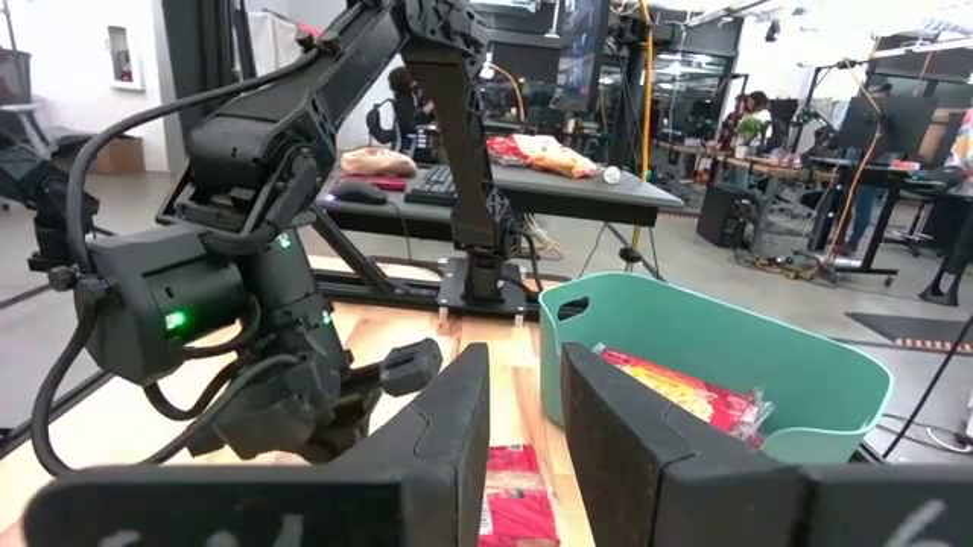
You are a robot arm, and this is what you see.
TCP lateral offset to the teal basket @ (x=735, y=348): Right 23.9cm
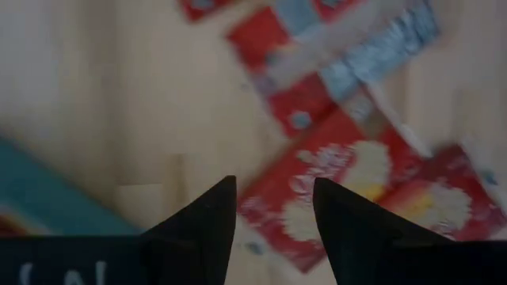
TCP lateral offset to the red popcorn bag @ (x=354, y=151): Right 7.7cm
